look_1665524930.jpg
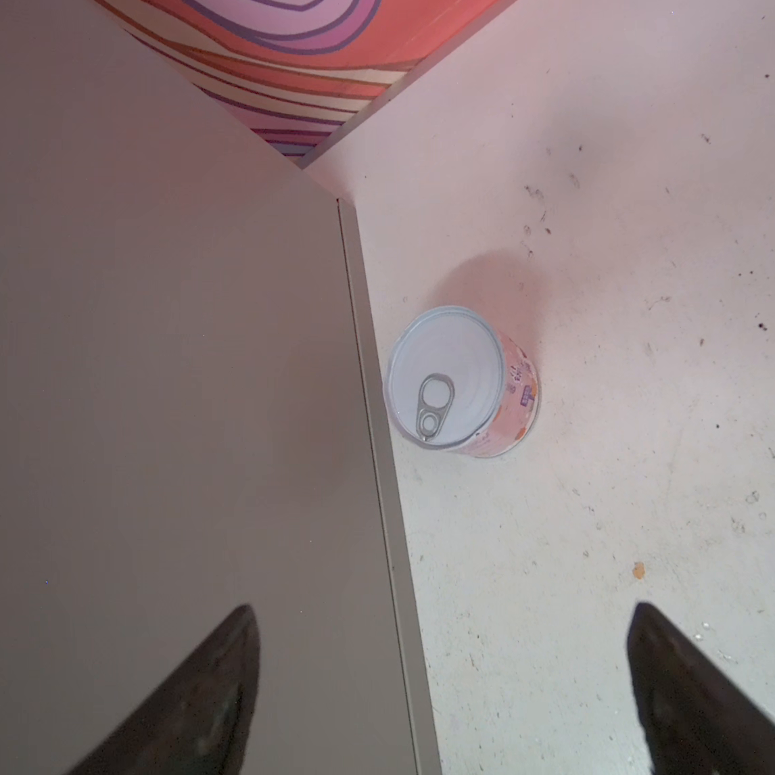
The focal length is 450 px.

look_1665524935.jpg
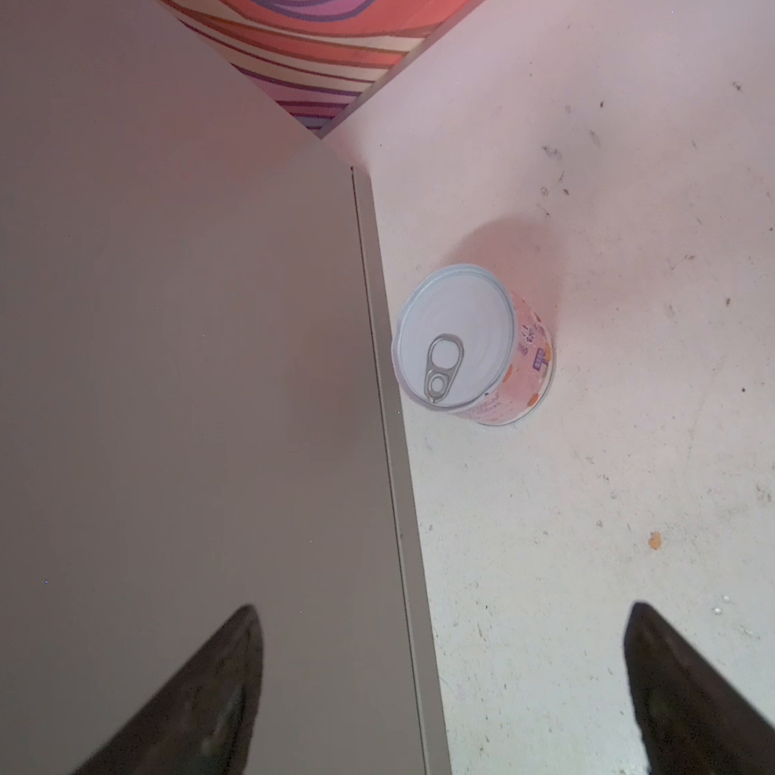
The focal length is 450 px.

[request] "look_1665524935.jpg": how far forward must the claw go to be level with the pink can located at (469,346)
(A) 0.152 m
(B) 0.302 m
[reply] A
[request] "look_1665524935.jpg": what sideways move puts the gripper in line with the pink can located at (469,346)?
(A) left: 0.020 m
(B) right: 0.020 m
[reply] B
